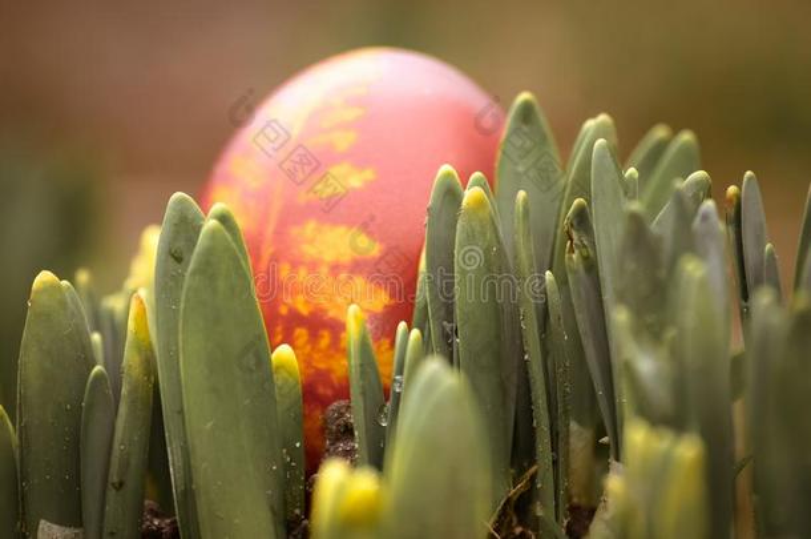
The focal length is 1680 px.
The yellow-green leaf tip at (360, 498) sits seven inches from the camera.
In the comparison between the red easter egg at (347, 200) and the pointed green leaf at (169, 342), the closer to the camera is the pointed green leaf.
